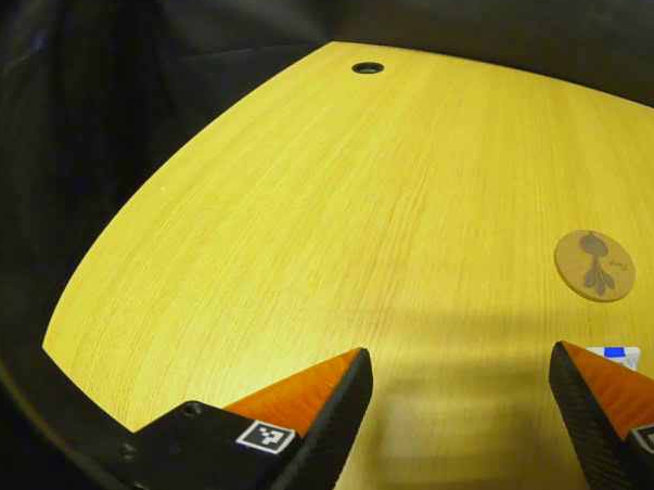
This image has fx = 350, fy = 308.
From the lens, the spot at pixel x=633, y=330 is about 18 cm away.
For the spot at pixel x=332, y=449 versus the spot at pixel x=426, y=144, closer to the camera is the spot at pixel x=332, y=449.
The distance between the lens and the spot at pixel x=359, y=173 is 33 cm.
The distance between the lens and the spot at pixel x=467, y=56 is 50 cm.
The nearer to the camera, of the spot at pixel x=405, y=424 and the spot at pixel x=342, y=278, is the spot at pixel x=405, y=424.
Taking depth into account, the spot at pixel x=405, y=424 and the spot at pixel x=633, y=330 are 19 cm apart.
